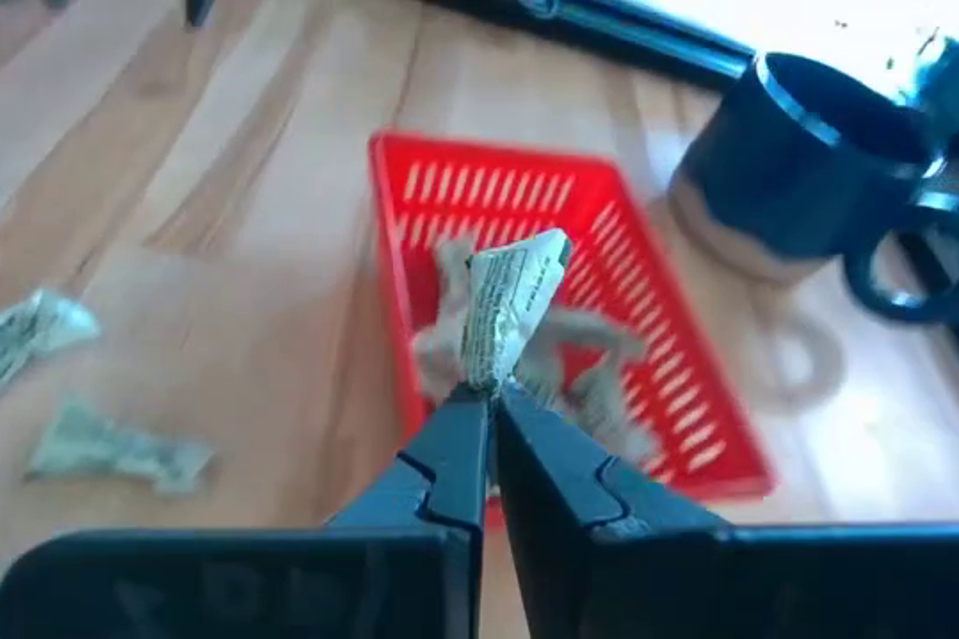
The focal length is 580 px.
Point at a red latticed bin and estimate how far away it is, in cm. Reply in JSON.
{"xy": [456, 187], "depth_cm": 24.5}
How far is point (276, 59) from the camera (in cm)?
32.9
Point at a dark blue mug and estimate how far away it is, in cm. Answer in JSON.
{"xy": [812, 161], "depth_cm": 27.1}
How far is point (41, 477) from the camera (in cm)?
17.3
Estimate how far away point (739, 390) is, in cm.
27.2
